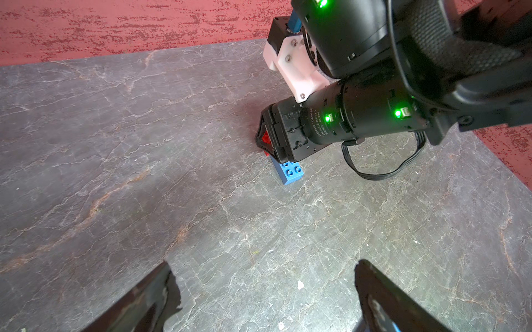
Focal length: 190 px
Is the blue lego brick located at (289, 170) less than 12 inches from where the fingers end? Yes.
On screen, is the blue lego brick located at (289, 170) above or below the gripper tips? Above.
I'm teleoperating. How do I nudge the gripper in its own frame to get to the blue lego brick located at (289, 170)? Right by 1.6 inches; down by 2.1 inches; forward by 7.9 inches.
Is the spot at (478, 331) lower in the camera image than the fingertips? Yes.
